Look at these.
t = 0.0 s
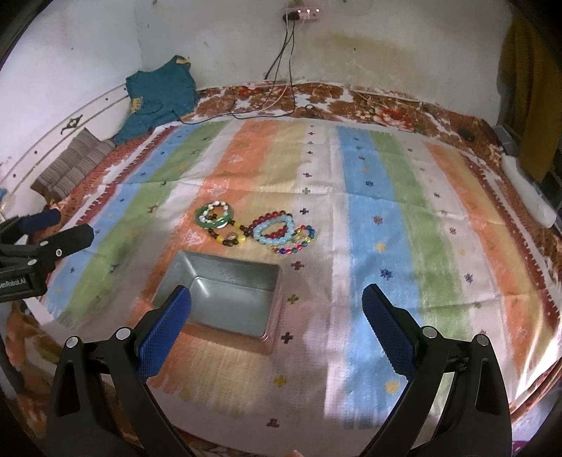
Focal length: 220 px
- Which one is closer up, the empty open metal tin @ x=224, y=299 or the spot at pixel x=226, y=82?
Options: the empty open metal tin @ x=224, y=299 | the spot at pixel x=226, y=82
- the empty open metal tin @ x=224, y=299
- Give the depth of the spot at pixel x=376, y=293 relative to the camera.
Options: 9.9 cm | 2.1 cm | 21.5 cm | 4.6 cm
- 9.9 cm
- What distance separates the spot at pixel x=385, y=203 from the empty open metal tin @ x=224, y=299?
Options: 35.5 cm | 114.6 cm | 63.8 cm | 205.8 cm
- 35.5 cm
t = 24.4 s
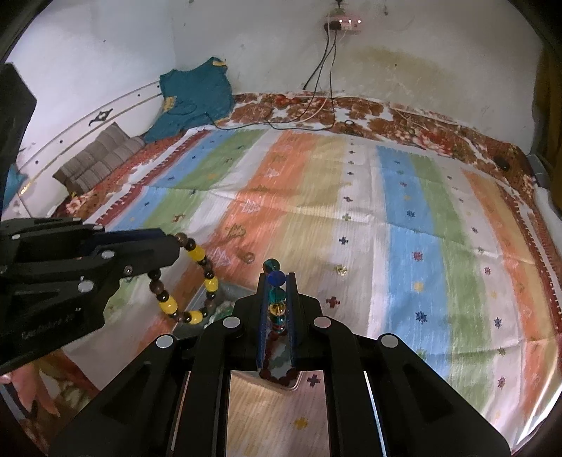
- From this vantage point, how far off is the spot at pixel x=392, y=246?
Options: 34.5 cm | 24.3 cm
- 34.5 cm
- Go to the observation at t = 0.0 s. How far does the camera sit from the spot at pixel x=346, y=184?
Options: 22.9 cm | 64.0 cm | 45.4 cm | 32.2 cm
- 45.4 cm
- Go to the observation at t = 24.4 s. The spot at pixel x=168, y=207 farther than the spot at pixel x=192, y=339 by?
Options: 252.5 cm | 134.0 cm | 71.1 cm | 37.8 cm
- 37.8 cm
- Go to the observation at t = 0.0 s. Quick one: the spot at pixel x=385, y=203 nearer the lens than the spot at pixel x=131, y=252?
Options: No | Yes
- No
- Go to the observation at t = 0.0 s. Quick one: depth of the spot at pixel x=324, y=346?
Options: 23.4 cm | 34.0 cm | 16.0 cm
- 23.4 cm
